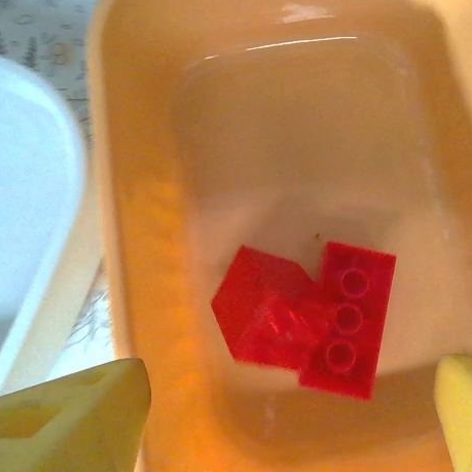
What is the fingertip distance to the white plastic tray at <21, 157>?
Approximately 7.6 inches.
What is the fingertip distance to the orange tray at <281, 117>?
Approximately 6.0 inches.
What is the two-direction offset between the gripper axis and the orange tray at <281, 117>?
Left: 0.1 inches, up: 1.3 inches.
